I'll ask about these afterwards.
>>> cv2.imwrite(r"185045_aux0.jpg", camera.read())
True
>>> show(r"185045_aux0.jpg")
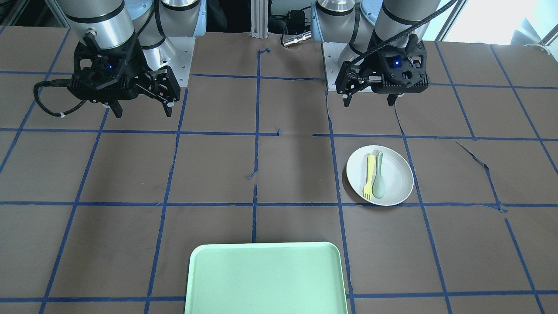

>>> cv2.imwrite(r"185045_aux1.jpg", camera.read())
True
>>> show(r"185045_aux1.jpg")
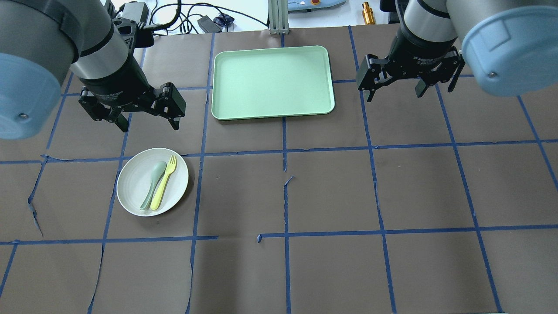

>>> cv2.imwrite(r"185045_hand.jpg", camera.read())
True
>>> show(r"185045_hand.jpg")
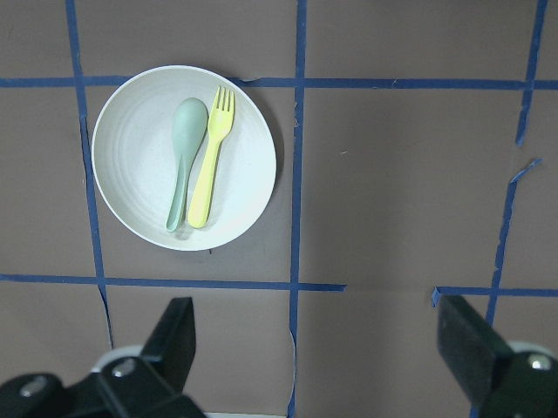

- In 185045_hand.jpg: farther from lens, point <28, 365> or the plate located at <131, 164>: point <28, 365>
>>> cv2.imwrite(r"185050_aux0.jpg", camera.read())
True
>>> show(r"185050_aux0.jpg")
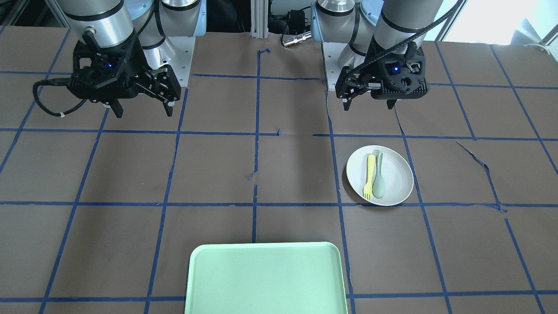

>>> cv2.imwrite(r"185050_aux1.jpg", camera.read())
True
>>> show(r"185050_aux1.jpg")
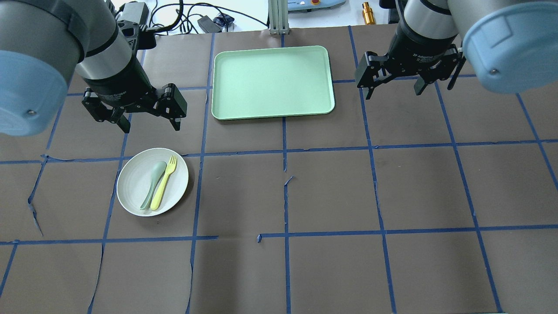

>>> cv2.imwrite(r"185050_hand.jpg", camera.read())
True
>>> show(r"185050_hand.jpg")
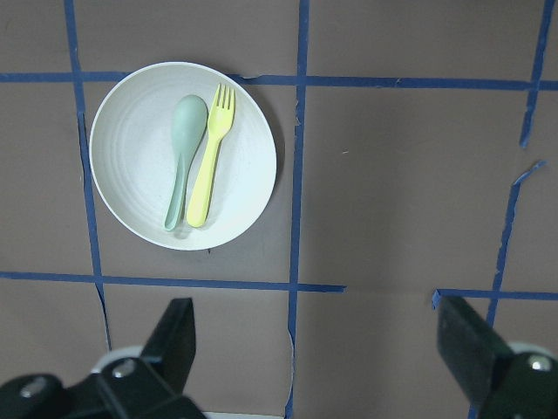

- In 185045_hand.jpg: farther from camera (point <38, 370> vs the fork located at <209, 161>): point <38, 370>
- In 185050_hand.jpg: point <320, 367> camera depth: 52 cm
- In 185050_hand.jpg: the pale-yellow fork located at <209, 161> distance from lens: 44 cm
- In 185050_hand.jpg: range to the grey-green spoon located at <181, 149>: 44 cm
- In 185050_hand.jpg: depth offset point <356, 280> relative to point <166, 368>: 37 cm
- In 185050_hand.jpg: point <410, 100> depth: 43 cm
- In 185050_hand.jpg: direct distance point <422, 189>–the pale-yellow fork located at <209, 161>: 24 cm
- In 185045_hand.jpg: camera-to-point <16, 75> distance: 44 cm
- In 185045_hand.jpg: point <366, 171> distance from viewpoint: 46 cm
